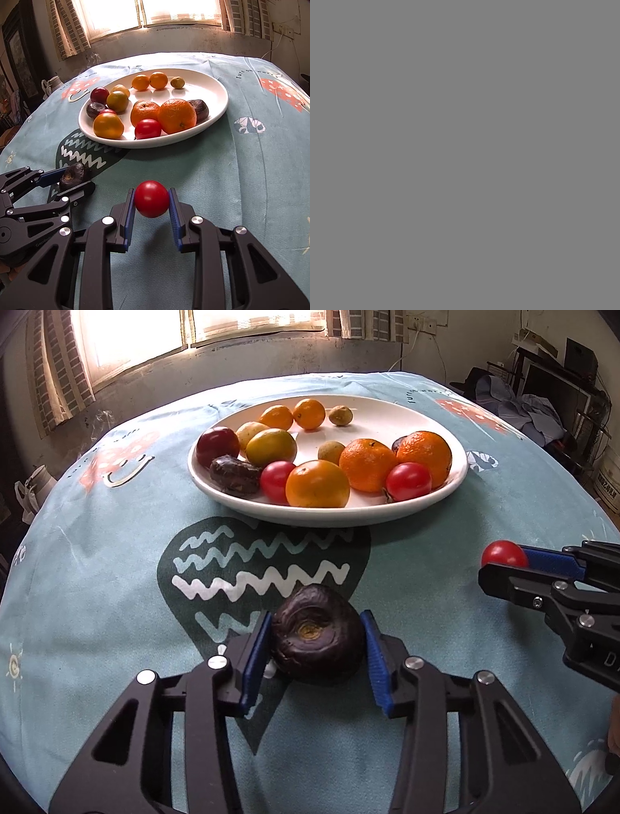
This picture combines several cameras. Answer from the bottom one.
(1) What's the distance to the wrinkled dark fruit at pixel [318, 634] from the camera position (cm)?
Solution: 10
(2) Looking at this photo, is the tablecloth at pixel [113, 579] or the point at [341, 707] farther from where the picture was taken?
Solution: tablecloth at pixel [113, 579]
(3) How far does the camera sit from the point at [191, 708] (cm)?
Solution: 6
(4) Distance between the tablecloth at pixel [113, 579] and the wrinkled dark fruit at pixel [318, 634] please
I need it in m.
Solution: 0.15
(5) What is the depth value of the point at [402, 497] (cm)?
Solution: 14
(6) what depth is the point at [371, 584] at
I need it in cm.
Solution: 14
